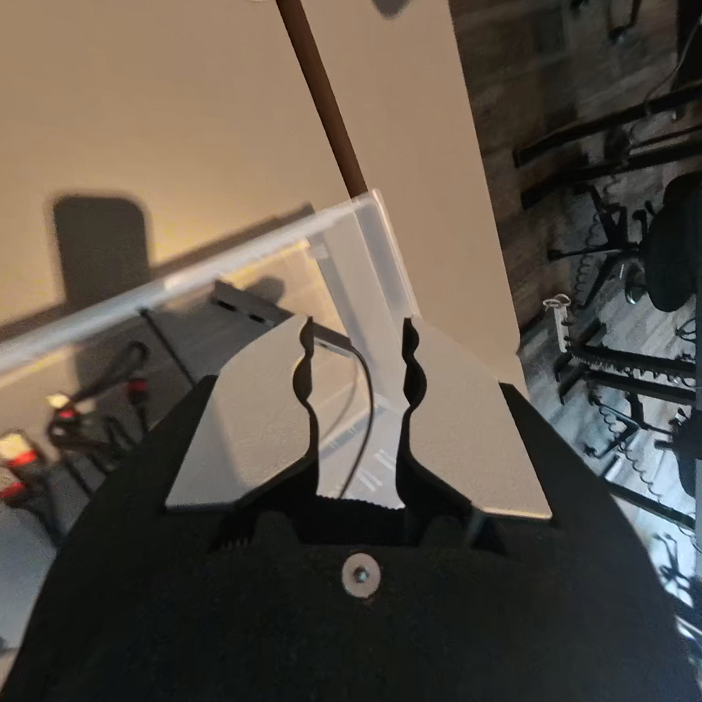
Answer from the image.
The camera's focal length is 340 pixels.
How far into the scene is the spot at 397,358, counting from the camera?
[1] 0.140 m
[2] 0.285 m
[2] 0.285 m
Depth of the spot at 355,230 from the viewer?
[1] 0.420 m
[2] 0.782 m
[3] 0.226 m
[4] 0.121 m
[3] 0.226 m
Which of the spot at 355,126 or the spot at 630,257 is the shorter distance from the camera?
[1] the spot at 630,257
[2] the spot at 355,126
[2] the spot at 355,126
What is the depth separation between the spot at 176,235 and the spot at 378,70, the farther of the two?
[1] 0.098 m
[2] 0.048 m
[2] 0.048 m
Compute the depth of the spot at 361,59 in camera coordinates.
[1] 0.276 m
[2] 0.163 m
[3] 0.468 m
[1] 0.276 m
